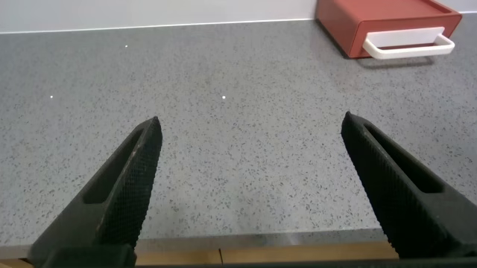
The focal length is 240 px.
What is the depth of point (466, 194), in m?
0.278
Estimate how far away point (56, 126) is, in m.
0.380
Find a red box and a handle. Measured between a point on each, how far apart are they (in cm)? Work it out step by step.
Red box: pixel (352, 18), depth: about 45.7 cm
Handle: pixel (414, 36), depth: about 45.5 cm
Gap across the image: about 12.4 cm
Depth gap = 45.7 - 45.5 = 0.2 cm
Distance = sqrt(gap across the image^2 + depth gap^2) = sqrt(12.4^2 + 0.2^2) = 12.4 cm
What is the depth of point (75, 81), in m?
0.469
